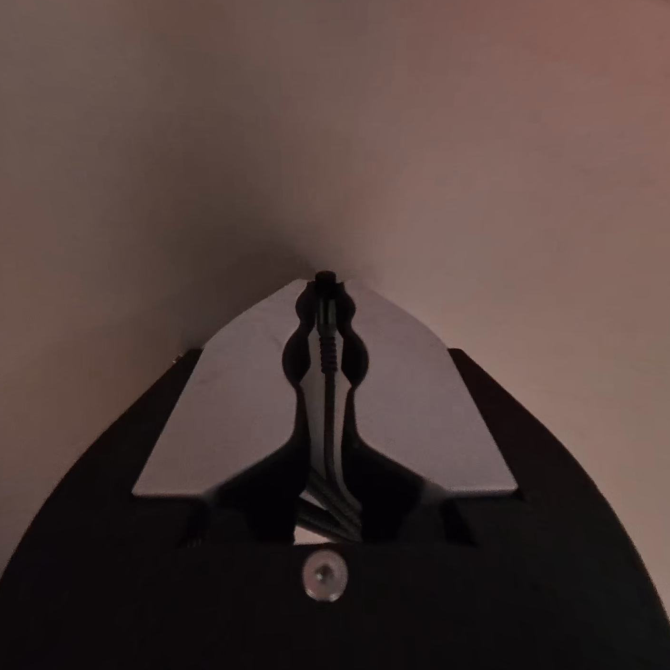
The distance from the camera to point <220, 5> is 0.15 metres.
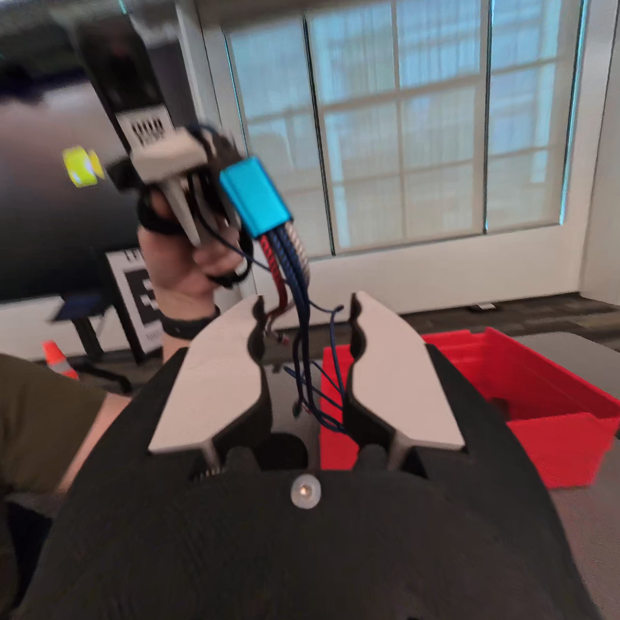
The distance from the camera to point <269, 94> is 2.44 metres.
